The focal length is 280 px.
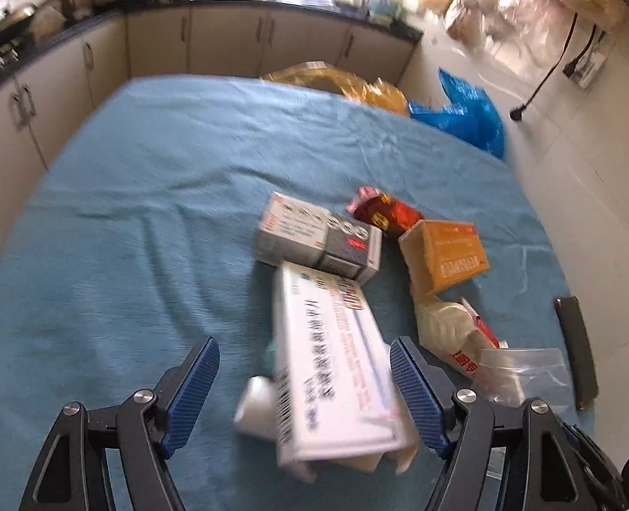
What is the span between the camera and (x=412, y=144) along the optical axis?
1.143 ft

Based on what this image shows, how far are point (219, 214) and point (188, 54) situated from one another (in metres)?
1.349

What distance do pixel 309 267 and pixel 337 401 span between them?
0.306 feet

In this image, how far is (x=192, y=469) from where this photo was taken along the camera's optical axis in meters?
0.103

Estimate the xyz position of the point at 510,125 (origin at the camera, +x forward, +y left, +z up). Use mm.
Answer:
(540, -529, 355)

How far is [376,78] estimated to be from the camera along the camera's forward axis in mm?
1166

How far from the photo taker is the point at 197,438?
115 mm

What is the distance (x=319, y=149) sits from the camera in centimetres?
27.9

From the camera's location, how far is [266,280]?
0.591 feet

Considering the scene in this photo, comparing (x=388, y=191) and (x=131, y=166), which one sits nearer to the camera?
(x=131, y=166)

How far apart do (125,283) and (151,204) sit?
7.1cm

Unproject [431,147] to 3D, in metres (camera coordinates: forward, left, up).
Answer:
(0.363, -0.176, 0.162)

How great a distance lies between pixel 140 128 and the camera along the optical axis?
0.236 m

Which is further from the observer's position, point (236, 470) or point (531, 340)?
point (531, 340)

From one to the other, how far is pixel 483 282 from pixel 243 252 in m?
0.225

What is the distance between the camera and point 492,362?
138 mm

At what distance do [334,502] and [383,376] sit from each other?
0.295 ft

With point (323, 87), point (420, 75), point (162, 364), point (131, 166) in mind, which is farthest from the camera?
point (420, 75)

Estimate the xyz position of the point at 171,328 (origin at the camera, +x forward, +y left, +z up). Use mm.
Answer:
(145, 86, -43)

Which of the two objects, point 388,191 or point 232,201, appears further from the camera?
point 388,191

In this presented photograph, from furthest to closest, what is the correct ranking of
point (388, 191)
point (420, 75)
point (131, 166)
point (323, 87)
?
point (420, 75)
point (323, 87)
point (388, 191)
point (131, 166)

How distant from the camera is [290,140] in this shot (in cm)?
27.5

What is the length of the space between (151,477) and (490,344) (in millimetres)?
194
